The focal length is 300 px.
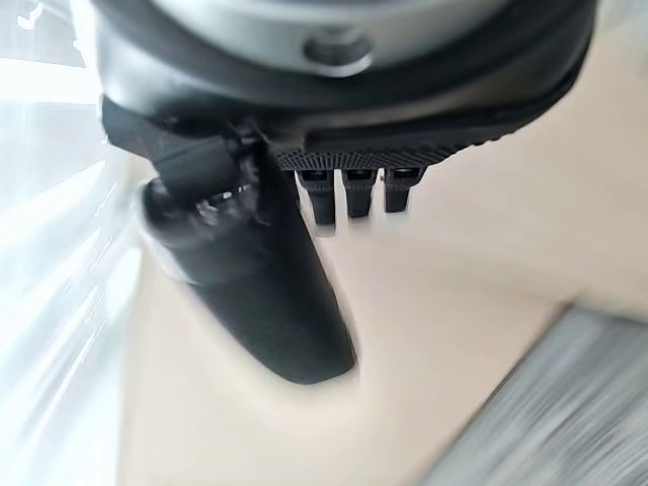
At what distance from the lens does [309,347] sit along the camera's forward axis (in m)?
0.08

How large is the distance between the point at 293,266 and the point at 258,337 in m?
0.02

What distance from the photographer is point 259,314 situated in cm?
7.2

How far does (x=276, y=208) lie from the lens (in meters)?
0.06

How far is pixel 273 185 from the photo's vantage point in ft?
0.20

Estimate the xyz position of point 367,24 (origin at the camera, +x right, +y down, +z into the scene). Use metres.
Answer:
(0.006, -0.034, 0.045)

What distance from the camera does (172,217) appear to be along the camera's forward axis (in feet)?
0.20

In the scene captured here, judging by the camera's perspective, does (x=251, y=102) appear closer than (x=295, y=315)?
Yes

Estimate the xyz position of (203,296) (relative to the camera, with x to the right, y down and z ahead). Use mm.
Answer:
(-26, 9, 67)

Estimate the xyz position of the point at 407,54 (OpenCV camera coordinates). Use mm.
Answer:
(13, -31, 48)

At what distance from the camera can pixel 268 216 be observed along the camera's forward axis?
0.203 feet

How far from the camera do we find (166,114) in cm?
5.8

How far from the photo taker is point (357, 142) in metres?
0.06

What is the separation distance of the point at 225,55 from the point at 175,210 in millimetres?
29

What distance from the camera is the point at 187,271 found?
0.06 m

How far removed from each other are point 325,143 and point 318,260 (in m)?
0.03

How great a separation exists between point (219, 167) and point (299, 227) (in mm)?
22

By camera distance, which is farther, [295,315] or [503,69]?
[295,315]
